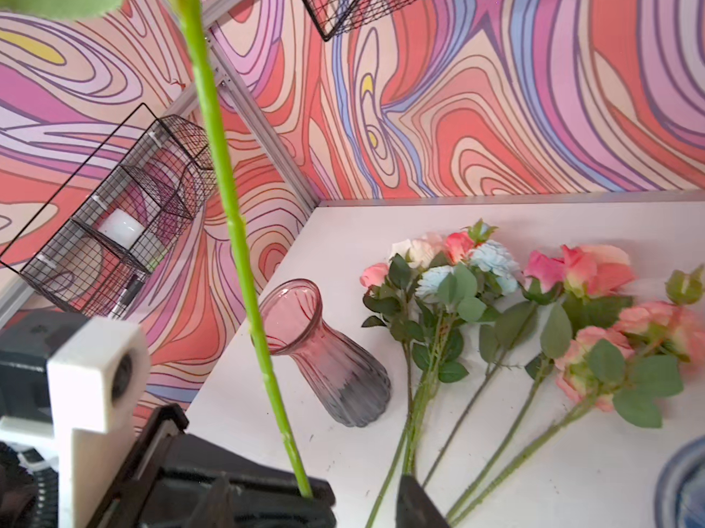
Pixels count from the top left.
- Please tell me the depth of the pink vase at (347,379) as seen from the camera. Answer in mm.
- 465 mm.
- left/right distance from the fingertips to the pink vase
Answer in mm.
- 57 mm to the right.
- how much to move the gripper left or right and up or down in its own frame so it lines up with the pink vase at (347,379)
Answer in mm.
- 57 mm to the right, 218 mm down.
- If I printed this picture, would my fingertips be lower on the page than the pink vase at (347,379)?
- Yes.
